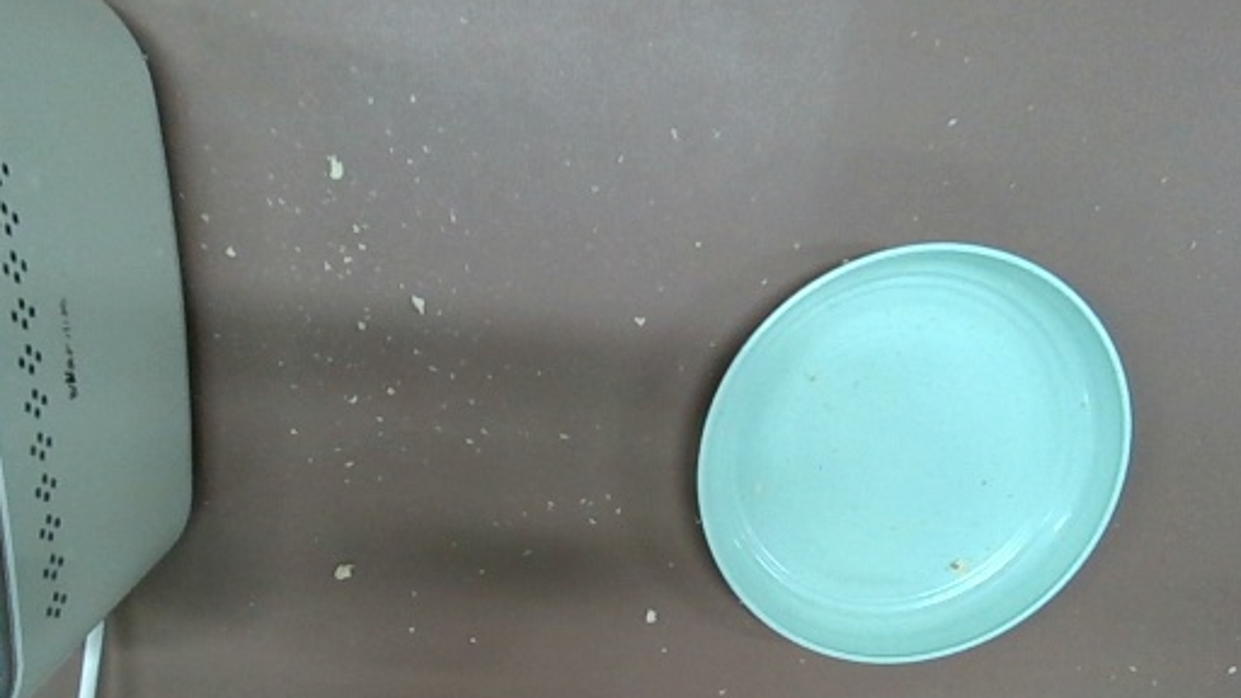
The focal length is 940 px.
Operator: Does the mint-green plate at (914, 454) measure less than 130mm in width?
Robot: No.
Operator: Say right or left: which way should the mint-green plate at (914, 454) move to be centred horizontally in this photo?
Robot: Left.
